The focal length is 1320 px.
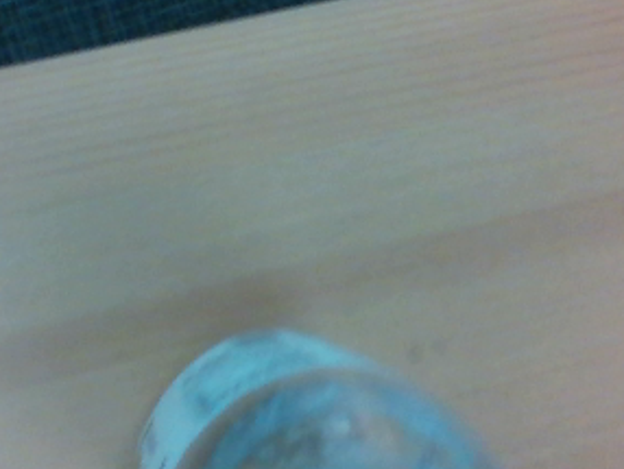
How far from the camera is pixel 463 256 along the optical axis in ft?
1.156

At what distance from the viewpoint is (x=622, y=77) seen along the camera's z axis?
0.357 m

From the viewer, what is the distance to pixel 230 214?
34.2 centimetres

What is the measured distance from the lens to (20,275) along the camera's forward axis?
33.5 cm

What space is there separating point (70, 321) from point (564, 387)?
5.15 inches

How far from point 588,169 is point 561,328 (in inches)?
1.68

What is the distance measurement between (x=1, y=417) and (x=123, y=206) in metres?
0.062

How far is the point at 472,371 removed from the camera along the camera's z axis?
35.5 cm

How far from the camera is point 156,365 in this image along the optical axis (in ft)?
1.121

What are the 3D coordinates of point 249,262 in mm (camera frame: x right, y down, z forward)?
(-16, 7, 343)

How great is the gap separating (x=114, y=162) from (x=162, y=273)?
0.103ft

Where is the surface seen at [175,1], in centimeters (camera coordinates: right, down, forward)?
(-8.5, -14.7, 82.0)

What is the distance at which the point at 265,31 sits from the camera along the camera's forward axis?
0.338m

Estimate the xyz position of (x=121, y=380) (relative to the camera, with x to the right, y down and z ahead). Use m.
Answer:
(-0.049, 0.038, 0.341)

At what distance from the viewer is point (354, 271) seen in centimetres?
34.8

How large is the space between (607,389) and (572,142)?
0.216 feet

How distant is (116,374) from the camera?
0.340 metres
